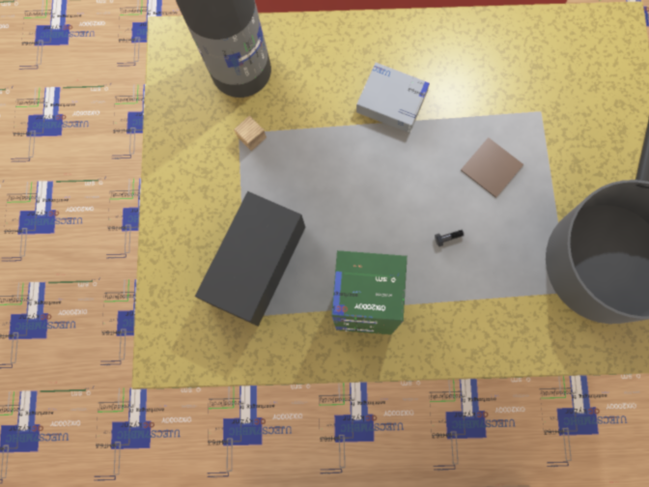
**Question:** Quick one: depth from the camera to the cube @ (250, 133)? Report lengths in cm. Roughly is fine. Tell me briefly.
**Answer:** Around 85 cm.

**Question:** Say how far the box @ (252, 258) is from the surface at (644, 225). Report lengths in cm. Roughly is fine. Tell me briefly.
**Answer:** 53 cm

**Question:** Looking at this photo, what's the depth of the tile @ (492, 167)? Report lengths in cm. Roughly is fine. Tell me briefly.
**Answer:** It's 85 cm away.

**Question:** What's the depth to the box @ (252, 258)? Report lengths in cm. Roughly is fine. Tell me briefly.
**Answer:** Roughly 77 cm from the viewpoint.

